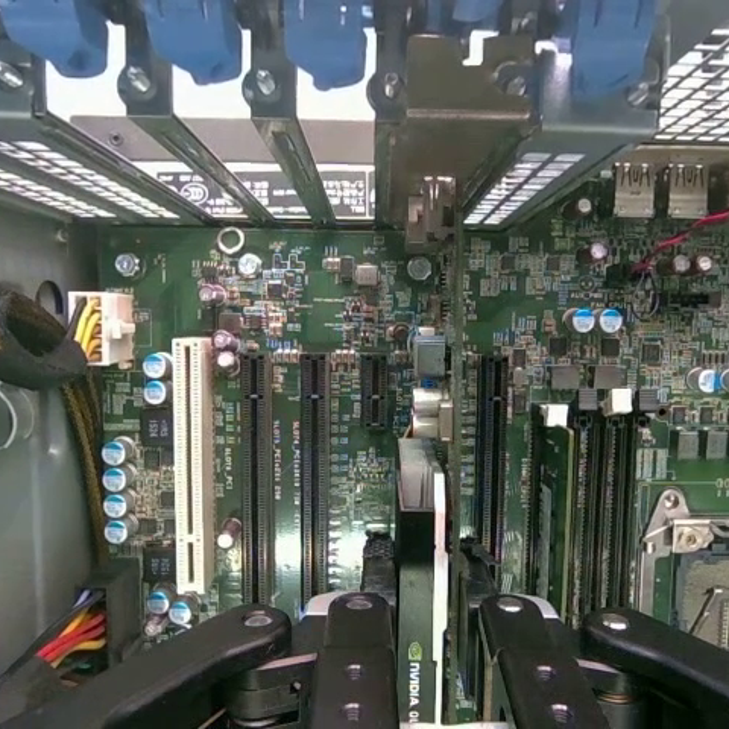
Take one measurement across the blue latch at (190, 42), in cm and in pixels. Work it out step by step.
Actual size ≈ 1.3 cm
Edges: (151, 42), (240, 42)
Apparent size = 240 − 151 = 89 px
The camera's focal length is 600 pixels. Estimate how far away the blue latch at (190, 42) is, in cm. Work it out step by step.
Distance = focal length × actual size / apparent size = 600 × 1.3 / 89 = 8.8 cm
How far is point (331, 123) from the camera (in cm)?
10.3
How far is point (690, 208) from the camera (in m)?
0.195
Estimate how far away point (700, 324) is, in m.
0.212
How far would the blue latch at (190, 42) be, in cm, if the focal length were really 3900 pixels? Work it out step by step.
Distance = focal length × actual size / apparent size = 3900 × 1.3 / 89 = 57.0 cm
